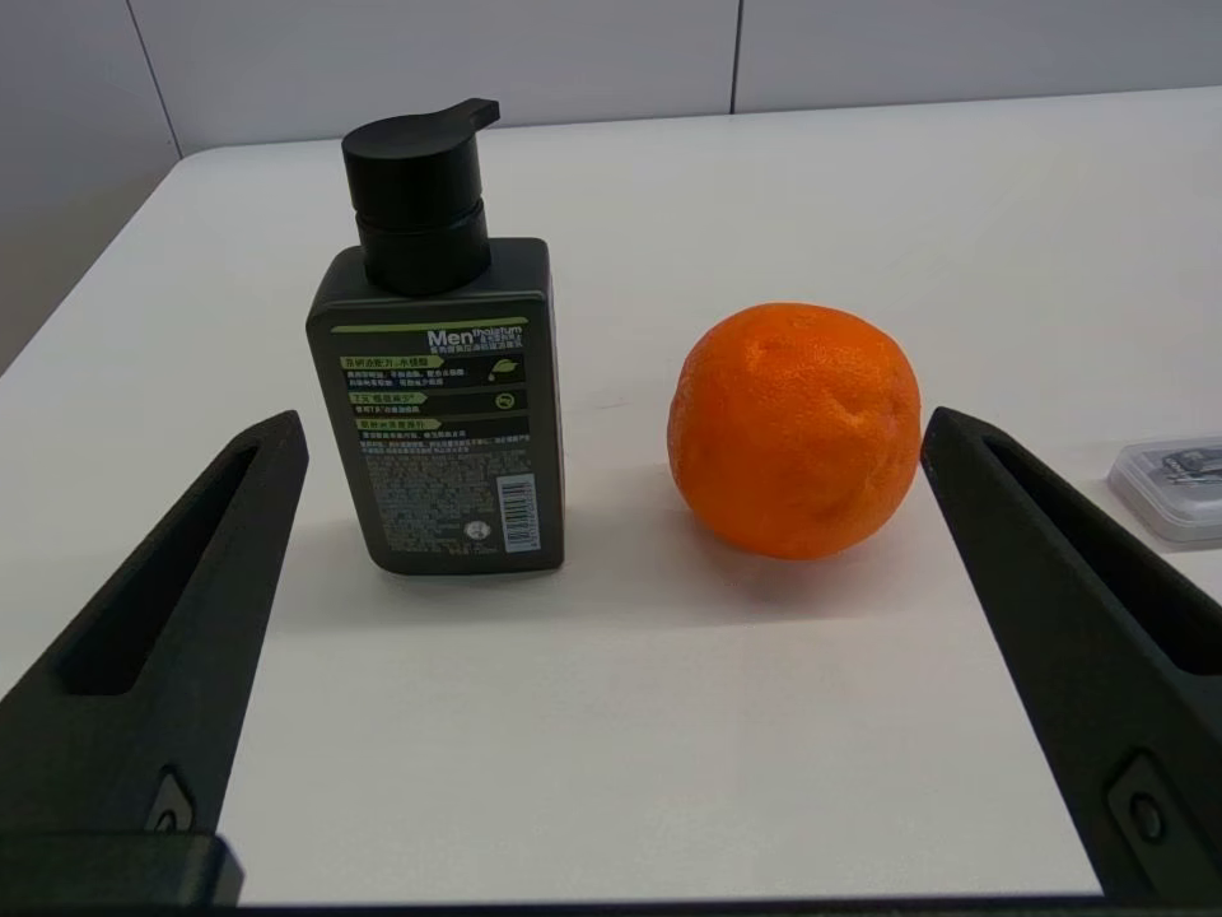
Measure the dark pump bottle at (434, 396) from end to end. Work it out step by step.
Actual span: about 13.8 cm
Endpoints: (418, 115), (444, 573)
Span in the image = sqrt((444 - 418)^2 + (573 - 115)^2) = 459 px
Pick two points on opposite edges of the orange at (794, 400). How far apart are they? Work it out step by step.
Actual span: about 7.6 cm
Endpoints: (794, 303), (794, 558)
Span in the image = 558 - 303 = 255 px
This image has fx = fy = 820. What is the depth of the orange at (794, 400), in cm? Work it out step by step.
Depth = focal length * actual span / span in the image = 820 * 7.6 / 255 = 24.4 cm
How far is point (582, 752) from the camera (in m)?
0.223
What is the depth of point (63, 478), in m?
0.322
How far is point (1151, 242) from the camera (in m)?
0.420
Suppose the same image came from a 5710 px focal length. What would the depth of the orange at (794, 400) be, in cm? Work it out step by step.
Depth = focal length * actual span / span in the image = 5710 * 7.6 / 255 = 170.2 cm
